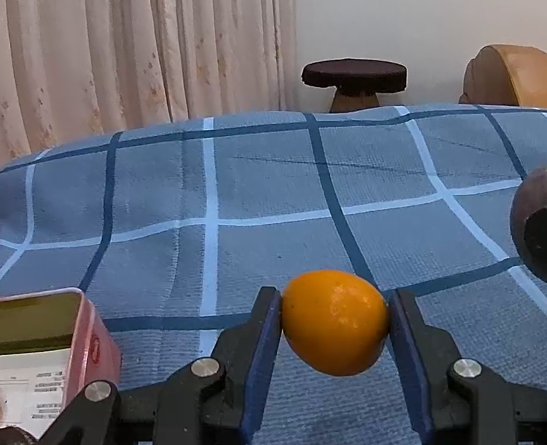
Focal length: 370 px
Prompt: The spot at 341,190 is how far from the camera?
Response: ~13 inches

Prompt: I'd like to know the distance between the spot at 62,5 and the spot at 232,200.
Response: ~42 inches

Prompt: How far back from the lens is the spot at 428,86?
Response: ~87 inches

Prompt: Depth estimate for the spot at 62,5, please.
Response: ~34 inches

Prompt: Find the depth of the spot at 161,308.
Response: ~9 inches

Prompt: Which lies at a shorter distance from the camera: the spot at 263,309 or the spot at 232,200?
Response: the spot at 263,309

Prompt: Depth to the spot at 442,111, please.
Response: ~14 inches

